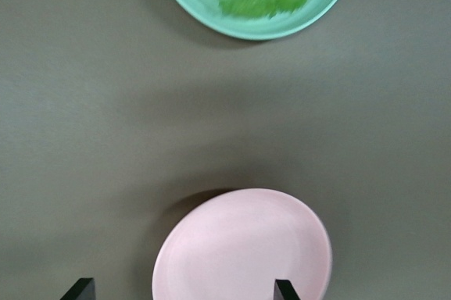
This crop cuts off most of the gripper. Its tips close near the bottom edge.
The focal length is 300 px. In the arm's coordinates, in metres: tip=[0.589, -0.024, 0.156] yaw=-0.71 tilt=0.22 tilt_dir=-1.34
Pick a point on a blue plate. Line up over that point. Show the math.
Blue plate: pixel (202, 4)
Going straight down, the gripper lands at: (165, 210)
Offset right in the image: about 0.040 m
Offset up in the image: about 0.195 m
Image right, in the arm's axes = (cos(yaw), sin(yaw)) = (cos(-0.71), sin(-0.71)) = (0.758, -0.652)
Image up, in the arm's axes = (-sin(yaw), cos(yaw)) = (0.652, 0.758)
Move = offset right * image right + offset up * image up = 0.040 * (0.758, -0.652) + 0.195 * (0.652, 0.758) = (0.157, 0.122) m
Target = tip + move = (0.589, -0.024) + (0.157, 0.122) = (0.746, 0.098) m
Length of the move = sqrt(0.157^2 + 0.122^2) = 0.199 m
Lined up before the move (within 0.02 m)? 0.199 >= 0.02, so no
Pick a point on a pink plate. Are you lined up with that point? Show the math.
Pink plate: pixel (246, 238)
Going straight down, the gripper lands at: (165, 210)
Offset right in the image: about 0.089 m
Offset up in the image: about -0.039 m
Image right, in the arm's axes = (cos(yaw), sin(yaw)) = (cos(-0.71), sin(-0.71)) = (0.758, -0.652)
Image up, in the arm's axes = (-sin(yaw), cos(yaw)) = (0.652, 0.758)
Move = offset right * image right + offset up * image up = 0.089 * (0.758, -0.652) + (-0.039) * (0.652, 0.758) = (0.042, -0.088) m
Target = tip + move = (0.589, -0.024) + (0.042, -0.088) = (0.631, -0.112) m
Length of the move = sqrt(0.042^2 + (-0.088)^2) = 0.098 m
Lined up (within 0.02 m)? 0.098 >= 0.02, so no
